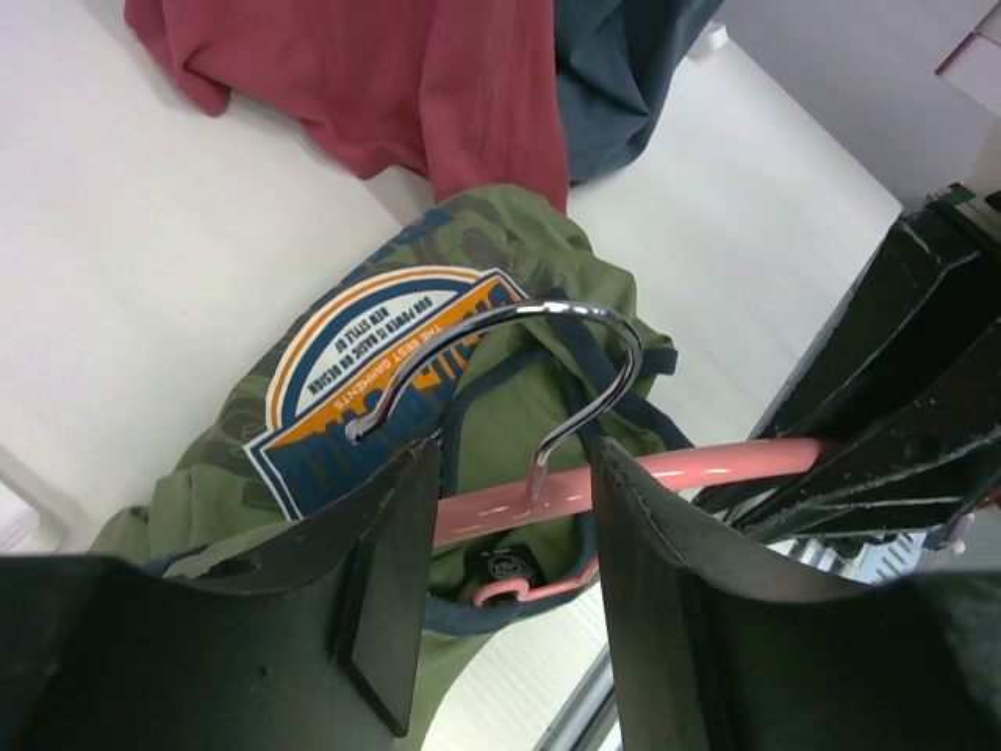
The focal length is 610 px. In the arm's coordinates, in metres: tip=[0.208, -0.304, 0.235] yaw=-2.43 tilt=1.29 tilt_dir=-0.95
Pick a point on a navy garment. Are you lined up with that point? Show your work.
Navy garment: pixel (620, 47)
Spot straight below the gripper: (490, 474)
Offset right in the picture ≈ 0.116 m
Offset up in the picture ≈ 0.334 m
Picture right, in the arm's axes = (cos(yaw), sin(yaw)) = (cos(-2.43), sin(-2.43)) = (-0.757, -0.653)
Picture up, in the arm's axes = (-sin(yaw), cos(yaw)) = (0.653, -0.757)
Move = offset right × picture right + offset up × picture up = 0.116 × (-0.757, -0.653) + 0.334 × (0.653, -0.757) = (0.130, -0.329) m
Target = tip + move = (0.208, -0.304) + (0.130, -0.329) = (0.338, -0.633) m
Distance to move = √(0.130² + (-0.329)²) = 0.354 m
Lined up (within 0.02 m)? 0.354 ≥ 0.02, so no
